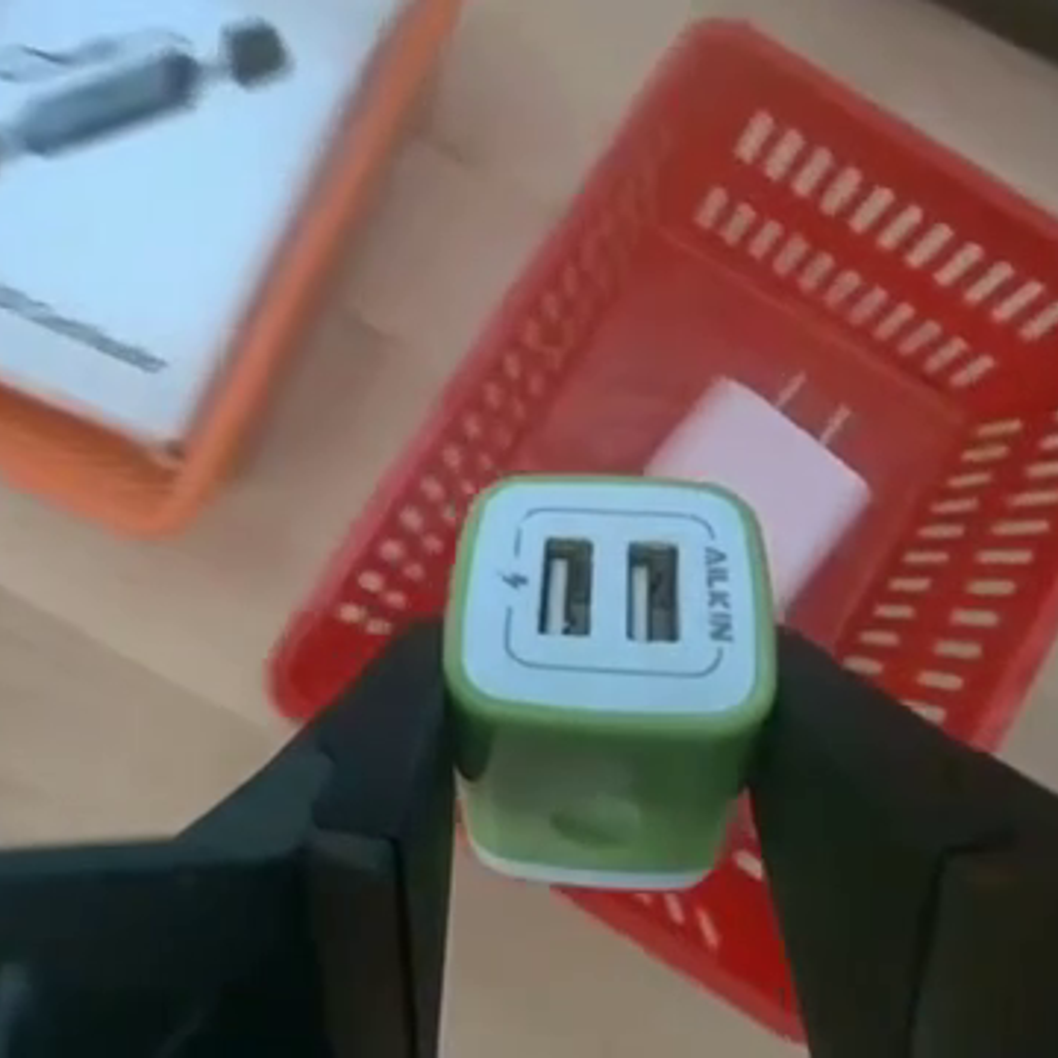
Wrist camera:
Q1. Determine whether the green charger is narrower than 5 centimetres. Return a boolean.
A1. true

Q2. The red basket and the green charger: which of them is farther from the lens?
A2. the red basket

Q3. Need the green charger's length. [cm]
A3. 5 centimetres

